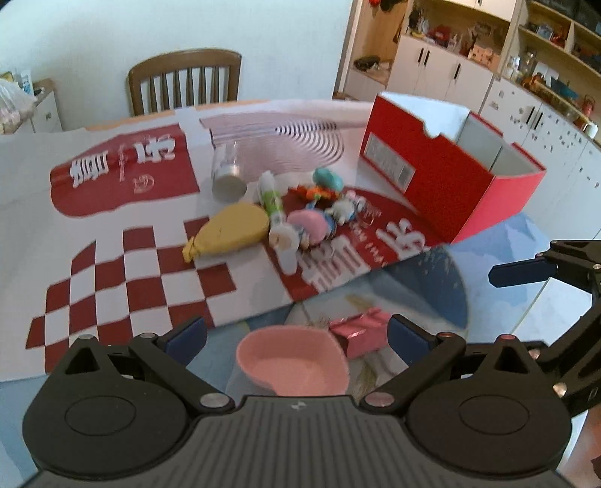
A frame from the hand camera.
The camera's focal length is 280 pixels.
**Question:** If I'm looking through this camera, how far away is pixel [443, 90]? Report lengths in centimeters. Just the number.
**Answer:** 180.2

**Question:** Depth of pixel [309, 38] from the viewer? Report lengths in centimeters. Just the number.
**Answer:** 101.5

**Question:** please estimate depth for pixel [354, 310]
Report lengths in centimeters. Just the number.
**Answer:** 24.1

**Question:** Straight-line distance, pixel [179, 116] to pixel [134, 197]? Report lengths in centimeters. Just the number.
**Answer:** 24.8

